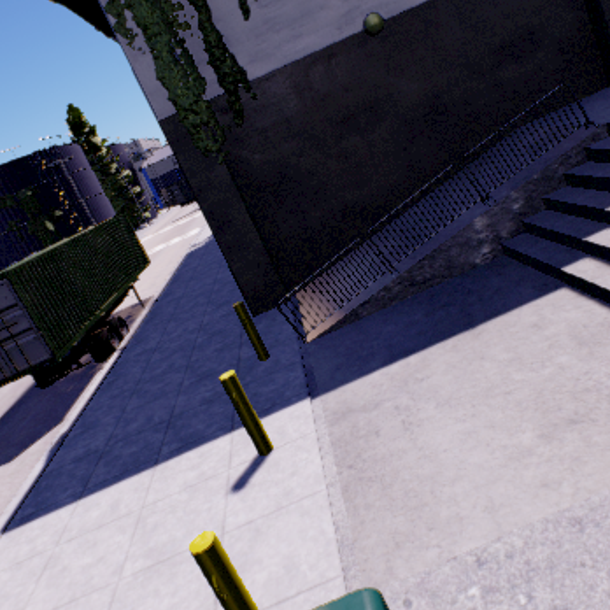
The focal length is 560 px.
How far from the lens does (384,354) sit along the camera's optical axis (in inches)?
342

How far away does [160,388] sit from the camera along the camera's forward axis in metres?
11.6

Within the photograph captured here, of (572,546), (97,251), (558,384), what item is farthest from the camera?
(97,251)

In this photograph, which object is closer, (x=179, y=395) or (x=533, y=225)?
(x=533, y=225)

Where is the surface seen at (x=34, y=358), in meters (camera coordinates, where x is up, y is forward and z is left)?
(-1.21, 13.39, 6.37)

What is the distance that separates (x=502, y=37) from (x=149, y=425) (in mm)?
11292

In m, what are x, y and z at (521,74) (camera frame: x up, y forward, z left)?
(5.44, 12.78, -5.09)

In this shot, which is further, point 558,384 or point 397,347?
point 397,347

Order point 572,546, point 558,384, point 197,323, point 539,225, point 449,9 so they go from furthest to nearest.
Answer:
point 197,323 → point 449,9 → point 539,225 → point 558,384 → point 572,546

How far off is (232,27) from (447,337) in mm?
8460

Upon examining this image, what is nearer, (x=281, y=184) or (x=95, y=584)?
(x=95, y=584)

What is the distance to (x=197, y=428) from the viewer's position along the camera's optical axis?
29.8 ft

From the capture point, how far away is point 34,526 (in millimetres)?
8425

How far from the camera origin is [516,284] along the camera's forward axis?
895 cm

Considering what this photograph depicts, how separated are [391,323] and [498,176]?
4097mm

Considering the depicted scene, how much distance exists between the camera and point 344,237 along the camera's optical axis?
1356 centimetres

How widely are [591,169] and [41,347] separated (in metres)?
12.2

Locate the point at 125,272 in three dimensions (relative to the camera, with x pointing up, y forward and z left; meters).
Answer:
(1.25, 20.45, 6.54)

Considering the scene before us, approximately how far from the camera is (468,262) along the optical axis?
33.9 ft

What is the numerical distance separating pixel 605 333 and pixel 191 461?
570cm

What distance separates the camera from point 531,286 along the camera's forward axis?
8.65 meters

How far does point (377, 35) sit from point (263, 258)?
5689 mm

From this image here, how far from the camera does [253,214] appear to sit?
13.2 meters
